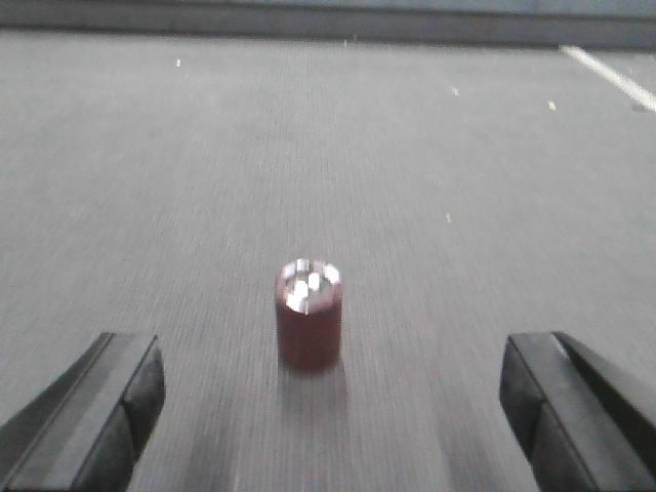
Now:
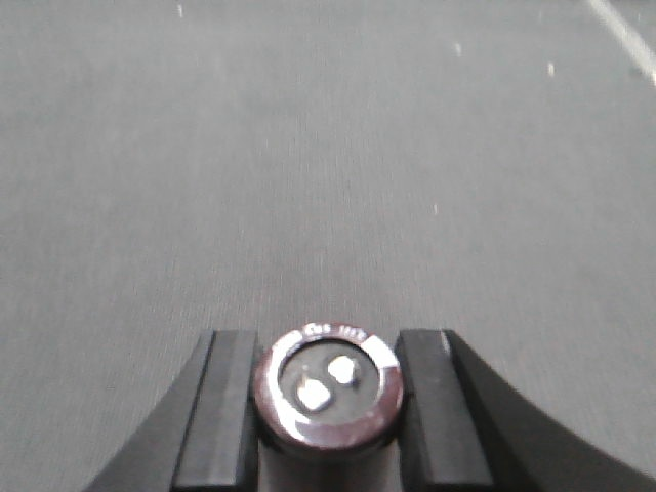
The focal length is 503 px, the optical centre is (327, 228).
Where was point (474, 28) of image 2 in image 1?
[468, 76]
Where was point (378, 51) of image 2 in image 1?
[374, 93]
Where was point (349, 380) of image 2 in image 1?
moved
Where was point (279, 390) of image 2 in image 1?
moved
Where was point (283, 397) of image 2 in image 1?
moved
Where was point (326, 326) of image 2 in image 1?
moved
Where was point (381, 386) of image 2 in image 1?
moved
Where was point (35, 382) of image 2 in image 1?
out of view
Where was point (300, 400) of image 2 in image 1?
moved
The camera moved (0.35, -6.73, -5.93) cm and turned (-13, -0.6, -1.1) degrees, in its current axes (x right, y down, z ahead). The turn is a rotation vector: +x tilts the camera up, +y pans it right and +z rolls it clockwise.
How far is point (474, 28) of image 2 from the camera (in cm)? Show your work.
Same point in image 1: (468, 76)
Lens distortion: small
Corrected for the turn = (468, 76) rotated by (13, 0.6, 1.1) degrees = (493, -58)
Shift in y = -58 - 28 = -86 px
Pixels from centre = -58 - 228 = -286 px
Depth = (focal length × move down - pixels from centre × move ahead) / shift = (503 × (-6.73) - (-286) × (-5.93)) / (-86) = (-3385.19 - 1695.98) / (-86) = -5081.17 / (-86) = 59.1 cm
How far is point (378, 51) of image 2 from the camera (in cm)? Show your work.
Same point in image 1: (374, 93)
Lens distortion: small
Corrected for the turn = (374, 93) rotated by (13, 0.6, 1.1) degrees = (388, -39)
Shift in y = -39 - 51 = -90 px
Pixels from centre = -39 - 228 = -267 px
Depth = (focal length × move down - pixels from centre × move ahead) / shift = (503 × (-6.73) - (-267) × (-5.93)) / (-90) = (-3385.19 - 1583.31) / (-90) = -4968.5 / (-90) = 55.2 cm
